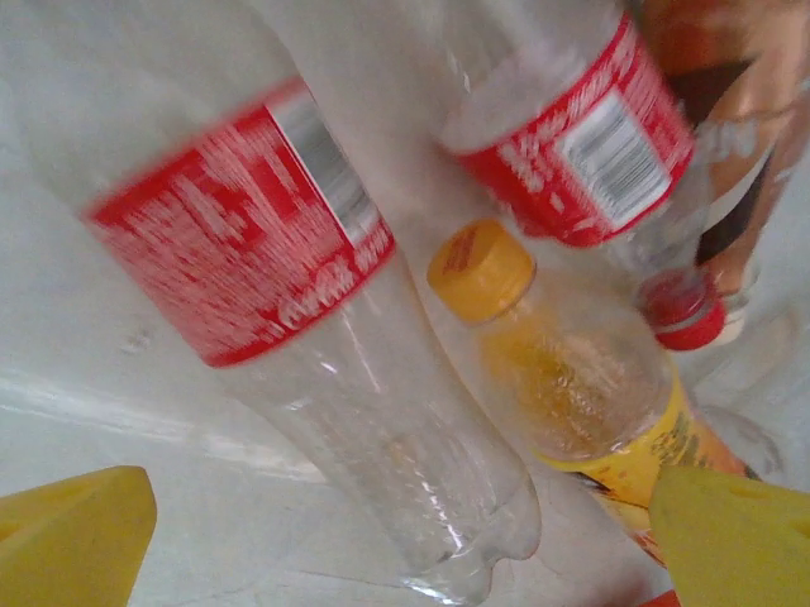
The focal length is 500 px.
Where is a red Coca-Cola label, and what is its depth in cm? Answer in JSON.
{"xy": [248, 234], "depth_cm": 10.1}
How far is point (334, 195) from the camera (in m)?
0.110
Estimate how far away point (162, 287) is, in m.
0.107
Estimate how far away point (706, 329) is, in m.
0.191
